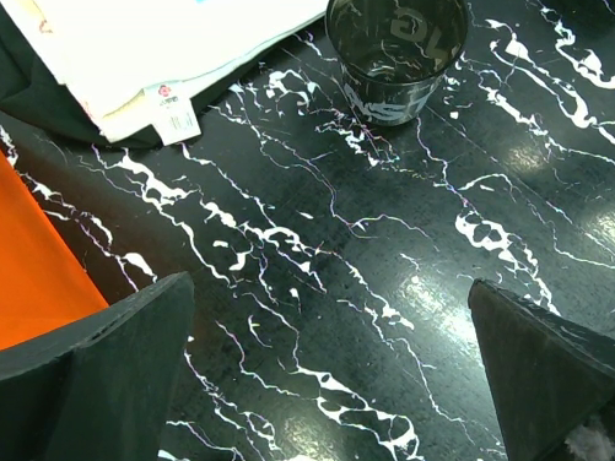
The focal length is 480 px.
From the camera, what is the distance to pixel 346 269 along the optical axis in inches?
14.16

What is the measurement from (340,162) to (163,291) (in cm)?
26.7

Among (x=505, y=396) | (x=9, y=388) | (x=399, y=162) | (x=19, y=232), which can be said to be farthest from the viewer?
(x=399, y=162)

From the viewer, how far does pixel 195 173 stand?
0.39 meters

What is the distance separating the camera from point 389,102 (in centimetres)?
32.5

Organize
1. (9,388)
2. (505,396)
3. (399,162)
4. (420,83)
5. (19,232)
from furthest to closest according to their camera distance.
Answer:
(399,162) > (19,232) > (420,83) > (505,396) > (9,388)

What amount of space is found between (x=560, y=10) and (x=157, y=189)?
1.200 ft

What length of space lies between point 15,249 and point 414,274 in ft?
0.88

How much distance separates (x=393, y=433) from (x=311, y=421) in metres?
0.06

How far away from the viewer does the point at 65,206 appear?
1.279 ft

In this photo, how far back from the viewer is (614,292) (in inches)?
13.29

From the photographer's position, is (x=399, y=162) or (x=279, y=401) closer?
(x=279, y=401)

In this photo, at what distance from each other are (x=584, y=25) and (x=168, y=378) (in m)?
0.43

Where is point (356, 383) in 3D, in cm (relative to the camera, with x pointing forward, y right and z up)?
(34.2, 3.6, -11.0)

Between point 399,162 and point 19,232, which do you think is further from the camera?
point 399,162

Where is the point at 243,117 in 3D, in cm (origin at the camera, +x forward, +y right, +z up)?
(39.2, -5.1, 9.2)

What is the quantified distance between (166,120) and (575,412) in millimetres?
356

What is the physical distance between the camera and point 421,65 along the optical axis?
38.4 cm

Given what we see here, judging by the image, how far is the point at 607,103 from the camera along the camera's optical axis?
0.37 meters

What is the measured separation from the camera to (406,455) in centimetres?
32.9

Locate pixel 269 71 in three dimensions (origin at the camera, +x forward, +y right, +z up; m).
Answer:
(0.399, -0.031, 0.132)

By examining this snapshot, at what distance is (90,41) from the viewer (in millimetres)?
379

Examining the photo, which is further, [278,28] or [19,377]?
[278,28]
